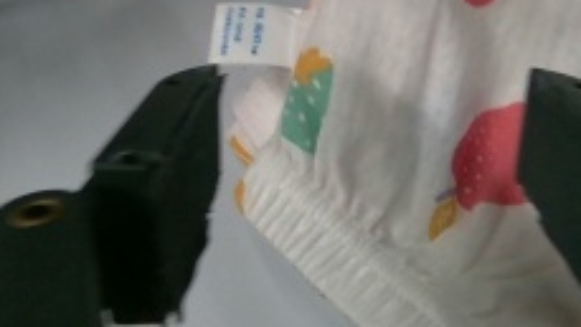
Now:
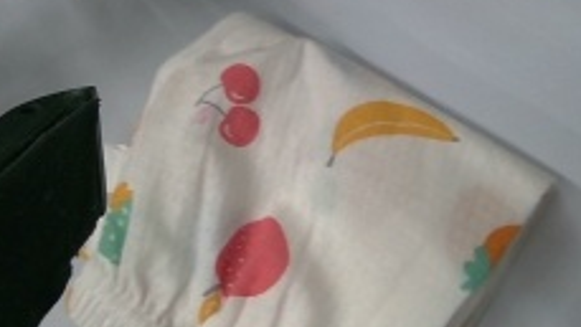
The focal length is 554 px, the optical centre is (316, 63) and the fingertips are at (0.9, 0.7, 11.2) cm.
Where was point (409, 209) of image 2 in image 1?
out of view
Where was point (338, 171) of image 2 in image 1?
out of view
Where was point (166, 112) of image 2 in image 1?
out of view
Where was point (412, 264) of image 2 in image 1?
out of view
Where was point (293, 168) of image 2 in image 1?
[551, 39]
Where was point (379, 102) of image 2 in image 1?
out of view
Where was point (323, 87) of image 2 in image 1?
out of view
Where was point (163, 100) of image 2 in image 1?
out of view
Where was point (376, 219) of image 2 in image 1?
out of view
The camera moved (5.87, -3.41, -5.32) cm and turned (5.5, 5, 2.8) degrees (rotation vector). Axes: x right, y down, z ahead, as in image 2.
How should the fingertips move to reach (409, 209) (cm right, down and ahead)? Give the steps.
In image 1: out of view, so can't triangulate
Estimated depth ≈ 17.6 cm
Right of the camera = (x − centre x) × depth ÷ focal length = (409 − 316) × 17.6 ÷ 554 = 3.0 cm
Down from the camera = (y − centre y) × depth ÷ focal length = (209 − 63) × 17.6 ÷ 554 = 4.6 cm
From the fingertips = (right, down, depth) − fingertips = (3.0, 4.6, 17.6) − (0.9, 0.7, 11.2) = (2.1, 3.9, 6.4) cm
Would closing now pinch that exact spot? no
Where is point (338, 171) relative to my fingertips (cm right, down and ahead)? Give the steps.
In image 1: out of view, so can't triangulate
Estimated depth ≈ 19.3 cm
Right of the camera = (x − centre x) × depth ÷ focal length = (338 − 316) × 19.3 ÷ 554 = 0.8 cm
Down from the camera = (y − centre y) × depth ÷ focal length = (171 − 63) × 19.3 ÷ 554 = 3.8 cm
From the fingertips = (right, down, depth) − fingertips = (0.8, 3.8, 19.3) − (0.9, 0.7, 11.2) = (-0.1, 3.1, 8.1) cm
Would closing now pinch that exact spot? no
